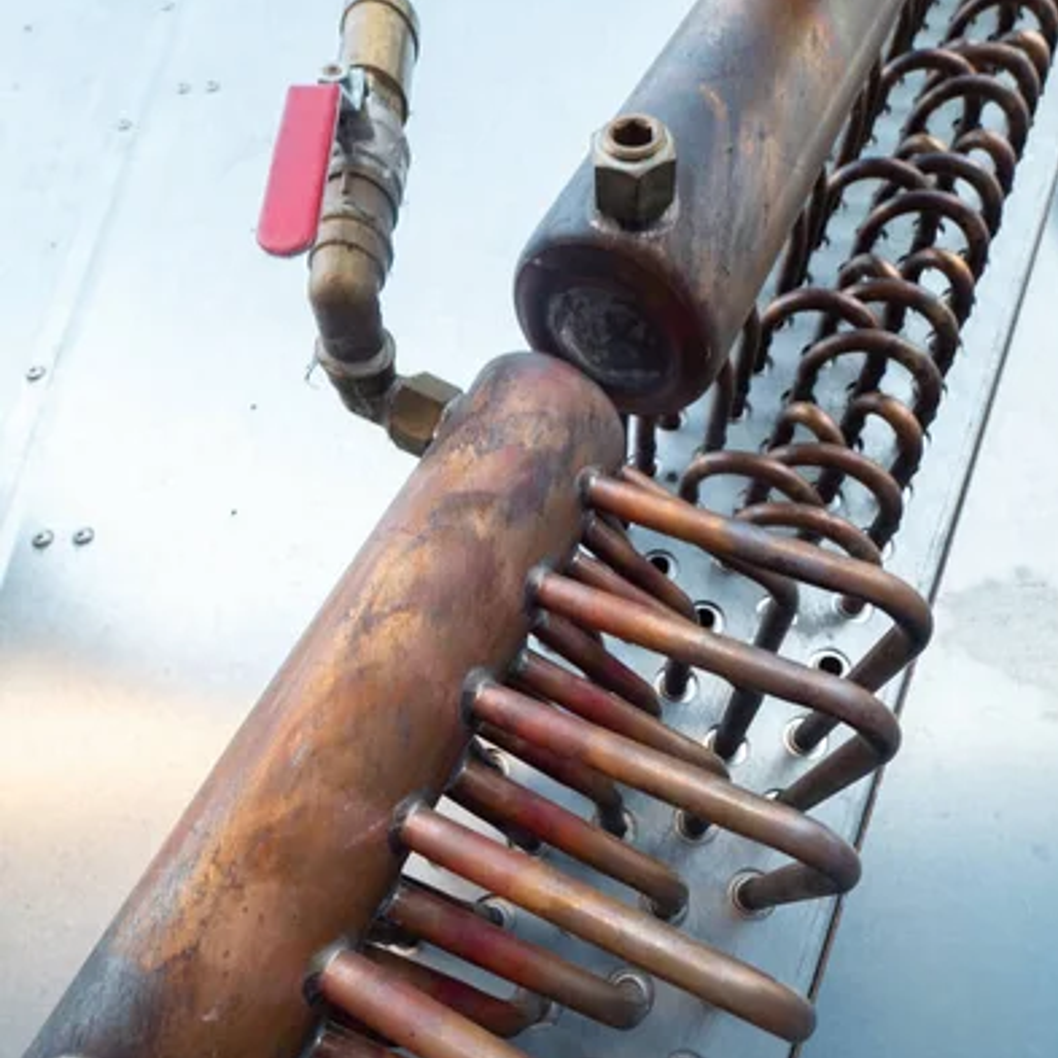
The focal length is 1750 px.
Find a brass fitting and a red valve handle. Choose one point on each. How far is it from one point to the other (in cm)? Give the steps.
Brass fitting: pixel (372, 222), depth ~ 75.6 cm
Red valve handle: pixel (300, 170), depth ~ 71.8 cm
Offset across the image ~ 2.8 cm
Depth offset = 75.6 - 71.8 = 3.8 cm
Distance = sqrt(offset across the image**2 + depth offset**2) = sqrt(2.8**2 + 3.8**2) = 4.7 cm
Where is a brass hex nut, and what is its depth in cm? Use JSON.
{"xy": [633, 170], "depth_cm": 69.5}
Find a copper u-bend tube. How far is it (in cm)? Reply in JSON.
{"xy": [607, 924], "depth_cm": 62.2}
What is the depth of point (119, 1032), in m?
0.587
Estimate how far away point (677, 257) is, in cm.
73.0
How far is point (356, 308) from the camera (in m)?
0.743
